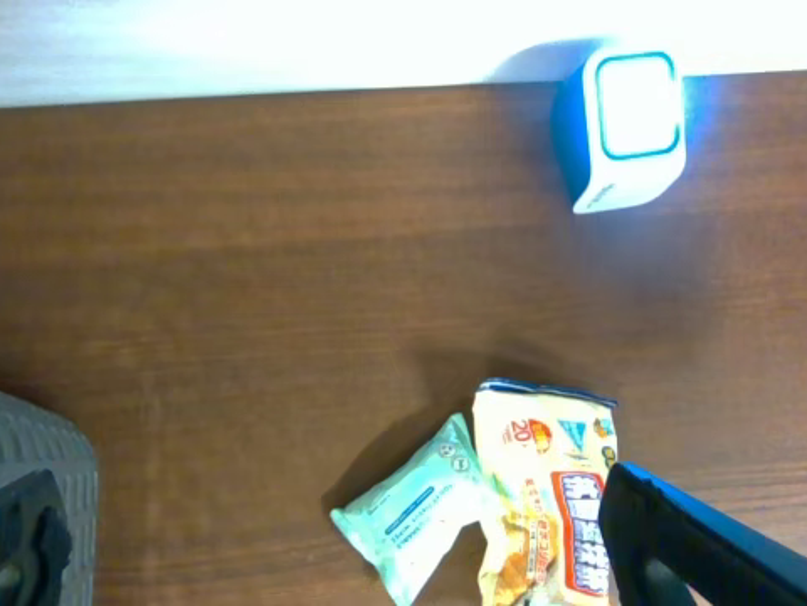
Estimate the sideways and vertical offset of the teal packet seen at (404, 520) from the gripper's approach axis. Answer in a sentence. In the end effector's frame, pointing the fingers straight at the teal packet seen at (404, 520) calls for a shift of 0.051 metres right and 0.258 metres down.
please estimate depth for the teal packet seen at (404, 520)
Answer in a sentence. The camera is 0.415 metres from the teal packet seen at (404, 520).
